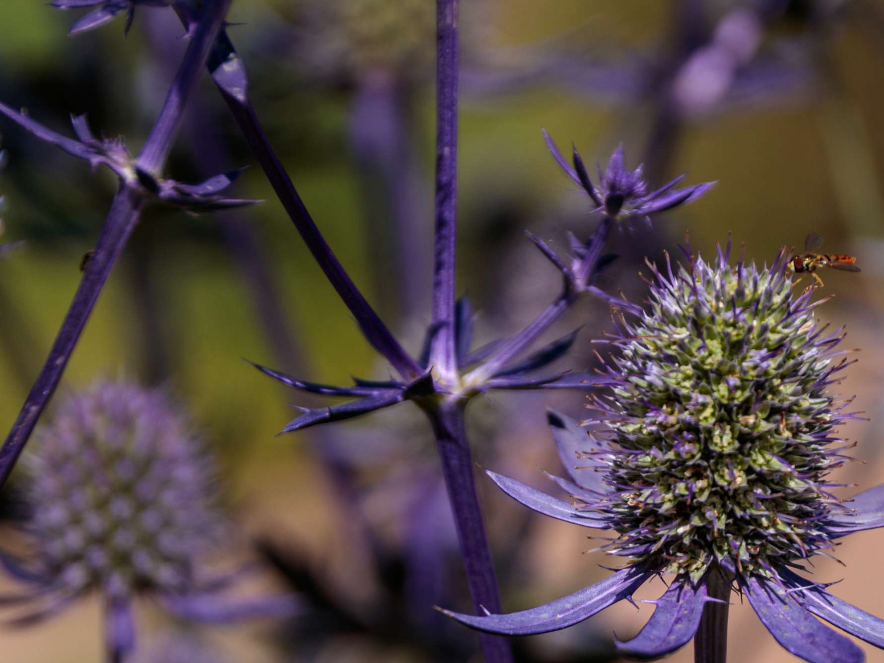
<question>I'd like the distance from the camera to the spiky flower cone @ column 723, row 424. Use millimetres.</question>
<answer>I'd estimate 132 mm.</answer>
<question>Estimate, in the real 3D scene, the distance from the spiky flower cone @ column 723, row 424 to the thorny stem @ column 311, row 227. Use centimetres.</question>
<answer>approx 3.9 cm</answer>
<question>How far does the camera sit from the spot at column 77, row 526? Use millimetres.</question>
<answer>The depth is 192 mm.</answer>
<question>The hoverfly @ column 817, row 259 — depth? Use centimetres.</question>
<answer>It's about 16.8 cm away.</answer>
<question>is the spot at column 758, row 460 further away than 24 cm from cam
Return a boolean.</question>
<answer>False</answer>
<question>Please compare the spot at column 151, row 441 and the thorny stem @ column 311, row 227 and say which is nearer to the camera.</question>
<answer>It's the thorny stem @ column 311, row 227.</answer>
